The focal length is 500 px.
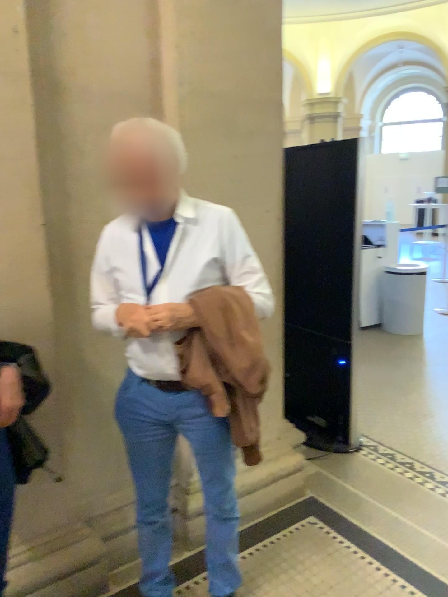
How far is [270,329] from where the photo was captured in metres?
2.35

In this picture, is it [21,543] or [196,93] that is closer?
[21,543]

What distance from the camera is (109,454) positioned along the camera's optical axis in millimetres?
2141

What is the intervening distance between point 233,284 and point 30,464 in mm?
889

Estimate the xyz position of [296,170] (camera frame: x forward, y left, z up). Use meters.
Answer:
(3.01, -0.43, 0.77)

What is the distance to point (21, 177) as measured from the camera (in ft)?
5.40

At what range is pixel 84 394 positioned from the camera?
2000 mm

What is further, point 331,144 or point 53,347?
point 331,144

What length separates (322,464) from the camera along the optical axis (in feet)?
9.39

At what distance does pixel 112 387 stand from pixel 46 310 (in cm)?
47

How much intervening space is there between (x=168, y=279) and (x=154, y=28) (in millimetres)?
1087

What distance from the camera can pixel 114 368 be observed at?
2086mm

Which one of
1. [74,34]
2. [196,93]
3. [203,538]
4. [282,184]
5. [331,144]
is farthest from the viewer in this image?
[331,144]

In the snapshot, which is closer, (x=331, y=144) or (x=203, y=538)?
(x=203, y=538)

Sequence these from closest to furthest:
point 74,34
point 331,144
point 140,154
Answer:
1. point 140,154
2. point 74,34
3. point 331,144

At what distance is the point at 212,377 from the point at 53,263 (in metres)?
0.84

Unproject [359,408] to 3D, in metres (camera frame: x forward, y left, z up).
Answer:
(3.59, -0.97, -0.81)

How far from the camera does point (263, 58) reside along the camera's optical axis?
215 centimetres

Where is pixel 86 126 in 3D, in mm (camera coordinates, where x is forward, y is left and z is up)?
(1840, 515, 635)

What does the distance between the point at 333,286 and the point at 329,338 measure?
32 centimetres

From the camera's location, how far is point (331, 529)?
2312 mm

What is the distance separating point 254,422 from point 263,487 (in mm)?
1091

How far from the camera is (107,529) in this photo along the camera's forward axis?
2.07 m
